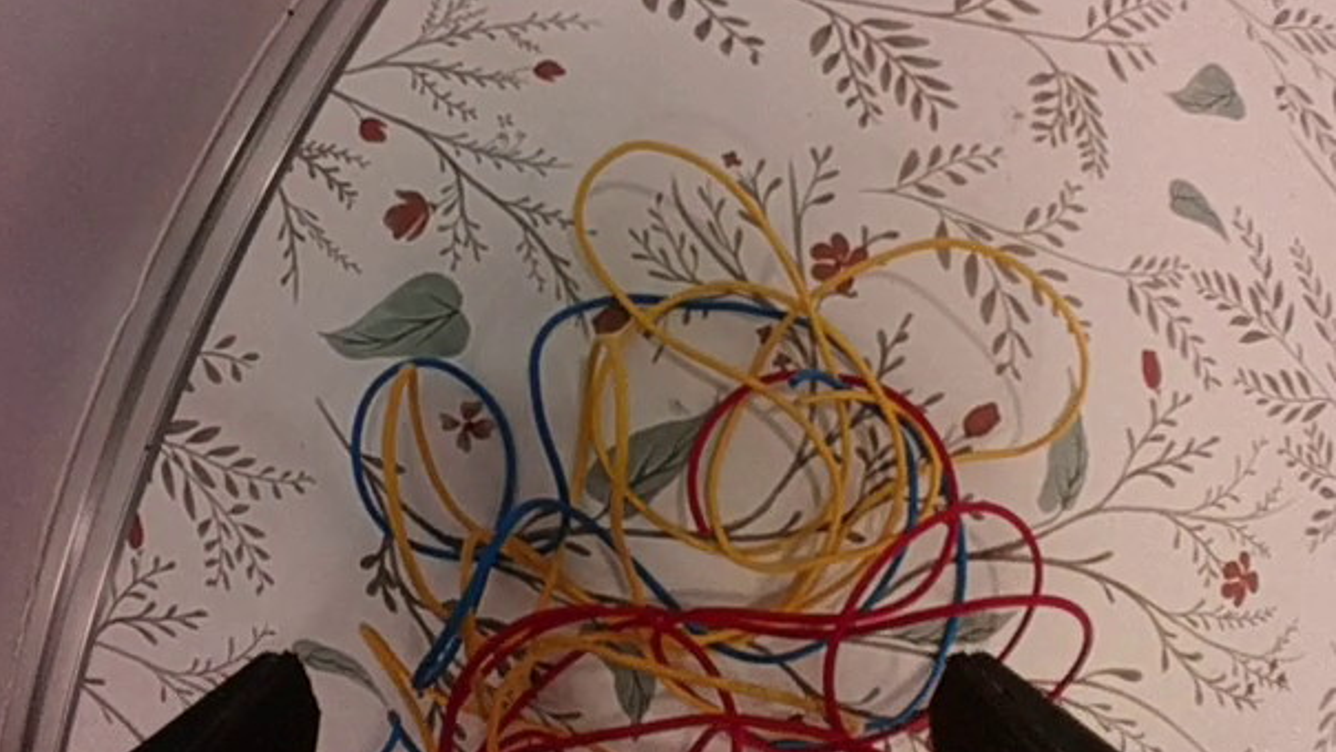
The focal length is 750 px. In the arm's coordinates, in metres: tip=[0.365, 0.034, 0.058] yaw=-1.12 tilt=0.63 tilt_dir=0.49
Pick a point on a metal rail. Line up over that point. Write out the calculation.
Metal rail: pixel (211, 202)
Where the gripper would land: (633, 622)
Gap right in the image ≈ -0.114 m
Gap up in the image ≈ 0.101 m
Image right, in the arm's axes = (cos(yaw), sin(yaw)) = (cos(-1.12), sin(-1.12)) = (0.436, -0.900)
Image up, in the arm's axes = (-sin(yaw), cos(yaw)) = (0.900, 0.436)
Move = gap right * image right + gap up * image up = -0.114 * (0.436, -0.900) + 0.101 * (0.900, 0.436) = (0.041, 0.147) m
New position = tip + move = (0.365, 0.034) + (0.041, 0.147) = (0.406, 0.181) m
Distance to move = sqrt(0.041^2 + 0.147^2) = 0.153 m
Lined up already (within 0.02 m)? 0.153 >= 0.02, so no
